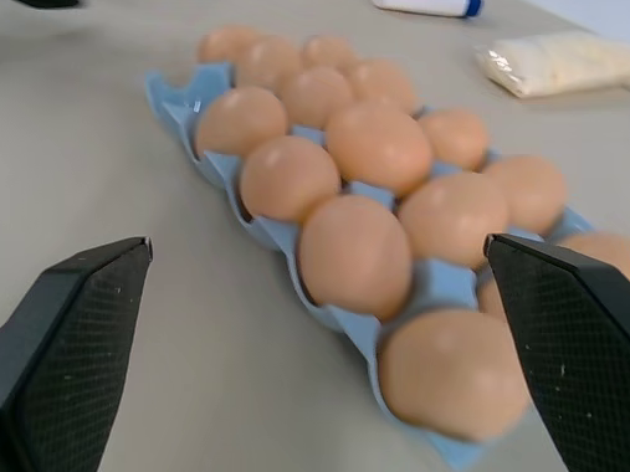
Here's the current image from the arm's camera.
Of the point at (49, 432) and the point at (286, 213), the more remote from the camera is the point at (286, 213).
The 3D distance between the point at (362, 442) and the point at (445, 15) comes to 53 centimetres.
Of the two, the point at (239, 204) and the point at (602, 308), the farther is the point at (239, 204).
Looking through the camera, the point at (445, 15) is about 56 centimetres away.
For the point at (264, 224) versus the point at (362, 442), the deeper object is the point at (264, 224).
